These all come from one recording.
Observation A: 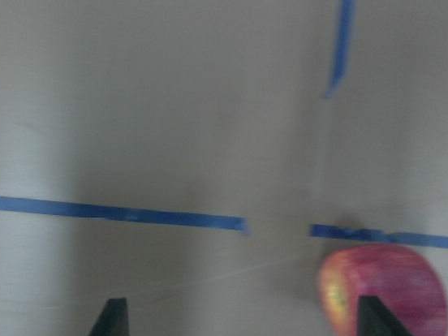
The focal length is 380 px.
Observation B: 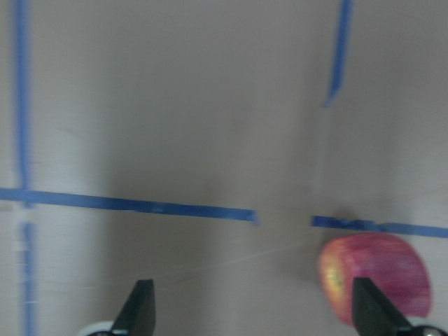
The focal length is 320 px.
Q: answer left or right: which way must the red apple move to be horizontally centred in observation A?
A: left
